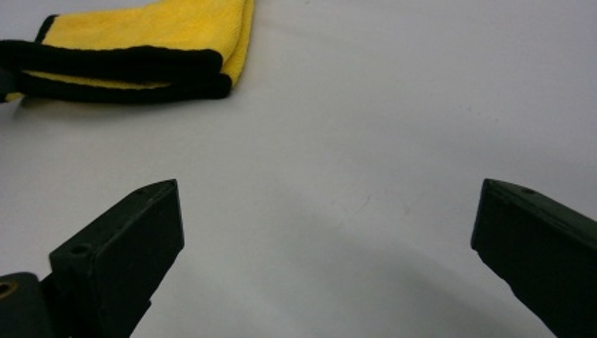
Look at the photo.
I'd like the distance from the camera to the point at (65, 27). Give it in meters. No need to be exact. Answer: 0.29 meters
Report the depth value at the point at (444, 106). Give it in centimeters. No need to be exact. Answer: 18 centimeters
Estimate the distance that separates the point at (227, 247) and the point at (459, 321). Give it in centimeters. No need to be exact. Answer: 10 centimeters
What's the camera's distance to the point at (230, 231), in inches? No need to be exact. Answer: 6 inches
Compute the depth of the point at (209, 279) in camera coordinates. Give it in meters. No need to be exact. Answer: 0.14 meters
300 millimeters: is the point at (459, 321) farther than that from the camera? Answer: no
